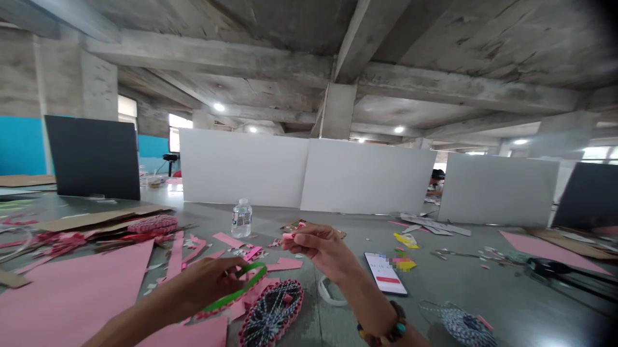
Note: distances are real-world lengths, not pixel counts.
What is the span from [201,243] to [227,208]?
351 millimetres

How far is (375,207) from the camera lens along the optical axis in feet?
3.444

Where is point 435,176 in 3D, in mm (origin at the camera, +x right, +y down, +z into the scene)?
(2141, 90, 2618)

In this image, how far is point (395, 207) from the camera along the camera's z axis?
108.2 cm

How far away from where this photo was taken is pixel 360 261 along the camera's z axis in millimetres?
518

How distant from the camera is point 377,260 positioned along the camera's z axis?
53.1 cm

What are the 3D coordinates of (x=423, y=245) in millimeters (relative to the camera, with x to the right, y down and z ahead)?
(511, 441, 694)

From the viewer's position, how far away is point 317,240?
0.209 metres

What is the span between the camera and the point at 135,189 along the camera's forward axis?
107.1 centimetres

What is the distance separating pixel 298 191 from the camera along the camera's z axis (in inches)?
39.02

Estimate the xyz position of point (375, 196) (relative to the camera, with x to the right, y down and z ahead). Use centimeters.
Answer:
(43.5, 21.3, 102.3)

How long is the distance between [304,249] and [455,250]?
33.13 inches

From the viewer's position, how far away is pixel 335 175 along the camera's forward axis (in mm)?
938

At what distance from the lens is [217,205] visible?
0.949m

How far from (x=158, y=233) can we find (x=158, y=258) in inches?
7.99
